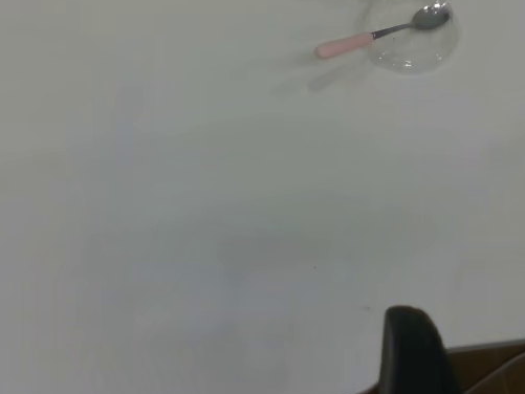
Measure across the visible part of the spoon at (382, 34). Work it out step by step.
True span ≈ 12.8 cm
Edges: (318, 57), (450, 10)
Apparent span = √((450 − 318)² + (57 − 10)²) = 140 px
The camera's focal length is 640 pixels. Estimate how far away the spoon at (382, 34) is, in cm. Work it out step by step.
Distance = focal length × true span ÷ apparent span = 640 × 12.8 ÷ 140 = 58.5 cm
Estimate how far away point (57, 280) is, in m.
0.490
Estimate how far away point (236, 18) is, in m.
0.592
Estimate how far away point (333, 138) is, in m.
0.535
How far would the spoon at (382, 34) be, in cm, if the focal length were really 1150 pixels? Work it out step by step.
Distance = focal length × true span ÷ apparent span = 1150 × 12.8 ÷ 140 = 105.1 cm
